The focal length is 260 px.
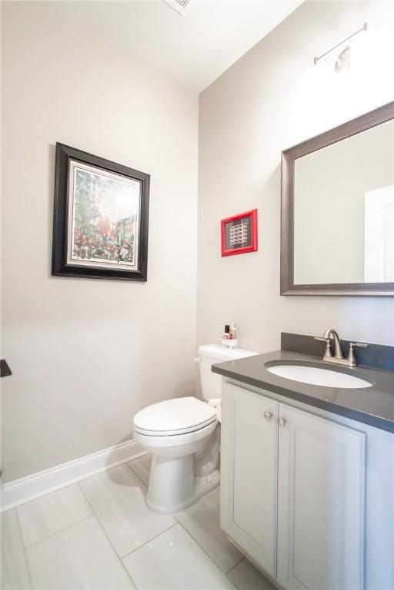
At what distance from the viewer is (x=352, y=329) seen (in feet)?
3.80

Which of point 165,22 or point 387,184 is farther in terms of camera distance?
point 165,22

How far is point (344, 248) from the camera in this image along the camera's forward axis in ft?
3.92

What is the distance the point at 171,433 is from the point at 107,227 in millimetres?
1200

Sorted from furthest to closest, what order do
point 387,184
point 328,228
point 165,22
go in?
1. point 165,22
2. point 328,228
3. point 387,184

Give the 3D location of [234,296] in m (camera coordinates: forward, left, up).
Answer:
(1.73, -0.25, -0.01)

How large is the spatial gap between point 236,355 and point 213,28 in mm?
1939

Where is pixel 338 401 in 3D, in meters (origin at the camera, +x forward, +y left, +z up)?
(0.70, -0.39, -0.29)

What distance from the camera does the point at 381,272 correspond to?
1072 mm

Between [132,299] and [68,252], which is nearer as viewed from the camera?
[68,252]

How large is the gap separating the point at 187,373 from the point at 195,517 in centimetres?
89

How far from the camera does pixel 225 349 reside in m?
1.61

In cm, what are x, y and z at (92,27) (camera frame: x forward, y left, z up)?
(150, 61, 156)

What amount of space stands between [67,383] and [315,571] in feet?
4.36

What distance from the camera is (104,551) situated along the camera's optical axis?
3.51ft

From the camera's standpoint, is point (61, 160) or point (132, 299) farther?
point (132, 299)

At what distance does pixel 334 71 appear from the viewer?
121 centimetres

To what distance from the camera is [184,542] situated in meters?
1.12

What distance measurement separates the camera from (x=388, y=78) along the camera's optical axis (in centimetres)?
107

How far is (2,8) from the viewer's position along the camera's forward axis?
4.08 feet

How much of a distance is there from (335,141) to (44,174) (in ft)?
4.83

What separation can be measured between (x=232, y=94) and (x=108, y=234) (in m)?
1.29

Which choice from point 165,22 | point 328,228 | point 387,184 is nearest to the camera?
point 387,184
